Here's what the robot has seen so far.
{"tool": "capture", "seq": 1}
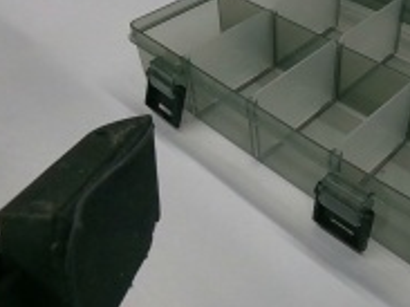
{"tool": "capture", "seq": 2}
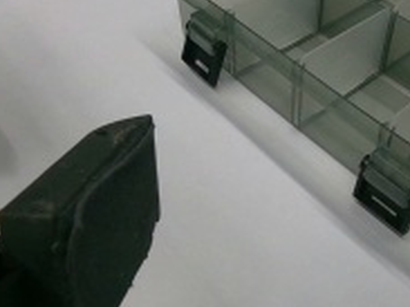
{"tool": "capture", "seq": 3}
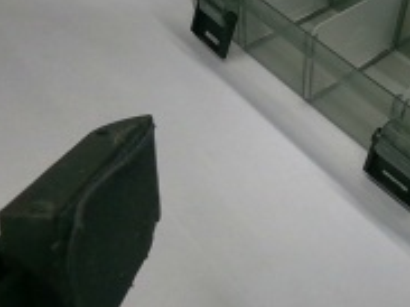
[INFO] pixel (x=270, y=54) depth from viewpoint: 22.9 centimeters
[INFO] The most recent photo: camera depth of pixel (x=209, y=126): 21.9 centimeters
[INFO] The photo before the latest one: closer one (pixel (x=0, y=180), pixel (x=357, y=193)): Pixel (x=357, y=193)
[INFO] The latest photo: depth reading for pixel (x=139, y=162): 8.6 centimeters
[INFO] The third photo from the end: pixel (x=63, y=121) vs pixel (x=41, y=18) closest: Pixel (x=63, y=121)
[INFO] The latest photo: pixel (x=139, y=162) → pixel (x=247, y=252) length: 10.3 centimeters
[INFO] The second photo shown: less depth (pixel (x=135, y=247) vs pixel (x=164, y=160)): Pixel (x=135, y=247)
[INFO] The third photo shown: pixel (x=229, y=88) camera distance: 23.4 centimeters
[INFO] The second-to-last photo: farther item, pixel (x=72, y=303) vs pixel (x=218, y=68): Pixel (x=218, y=68)
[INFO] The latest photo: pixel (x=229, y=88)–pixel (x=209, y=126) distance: 2.6 centimeters
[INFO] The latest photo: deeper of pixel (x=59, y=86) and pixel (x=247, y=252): Pixel (x=59, y=86)
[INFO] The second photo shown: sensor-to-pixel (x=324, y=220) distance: 19.6 centimeters
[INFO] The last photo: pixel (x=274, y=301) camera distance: 16.8 centimeters
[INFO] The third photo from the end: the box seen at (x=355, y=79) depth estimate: 25.0 centimeters
